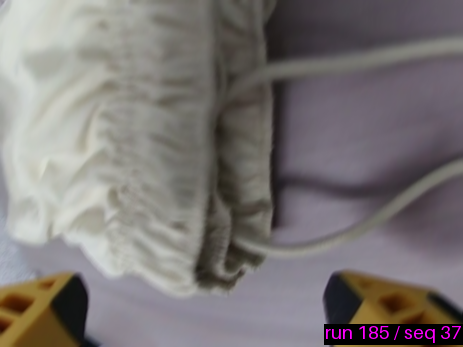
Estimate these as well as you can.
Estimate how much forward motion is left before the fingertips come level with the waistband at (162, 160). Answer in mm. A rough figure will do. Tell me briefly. Around 31 mm to go.
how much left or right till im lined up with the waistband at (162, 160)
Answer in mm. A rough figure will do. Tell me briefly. 19 mm to the left.
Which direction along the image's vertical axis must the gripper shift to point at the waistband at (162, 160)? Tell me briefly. Move the hand up.
